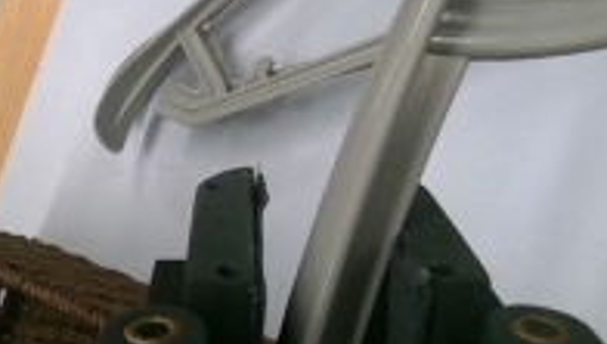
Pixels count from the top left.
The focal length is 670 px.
Q: Ranking the spot at (26, 168) and the spot at (518, 38) by distance from the camera, which comes out farther?
A: The spot at (26, 168).
Q: Can you tell if the spot at (360, 60) is more than 70cm away from the camera? Answer yes or no.
A: No.
Q: how far away is the spot at (360, 60) from the spot at (174, 91)
In centimetres, please.
A: 10.1cm.
